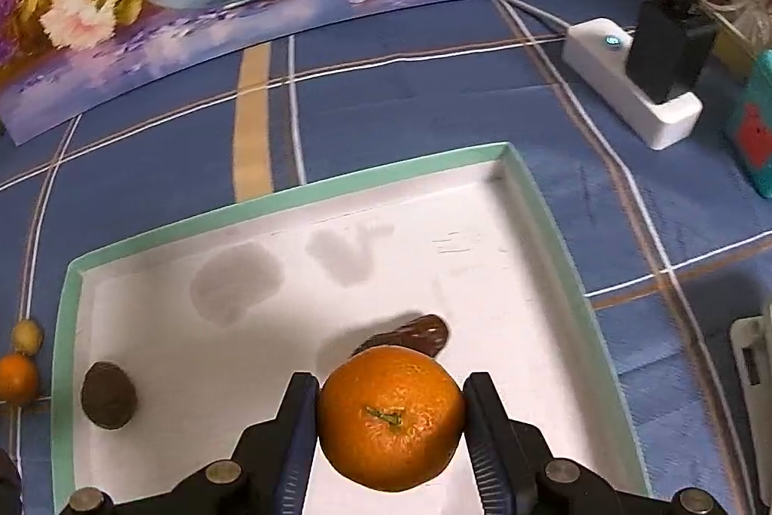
[request] Would pushing the power strip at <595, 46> to the right, as seen from the camera, move it toward the orange at <390, 409>?
[reply] No
[request] When a scanner sweeps this picture from top to bottom, does it reach the power strip earlier than the orange at <390, 409>?
[reply] Yes
[request] If a cord tied at the lens exactly reached the orange at <390, 409>, would it be too short for the power strip?
[reply] Yes
[request] Is the strip of image to the left of the power strip wider than the strip to its right?
[reply] Yes
[request] Would the white tray at <210, 308> be right of centre in a horizontally flipped copy of this image?
[reply] Yes
[request] For a person standing where the camera is and facing the same way, which hand, right or left, is nearer to the white tray at <210, 308>?
[reply] Left
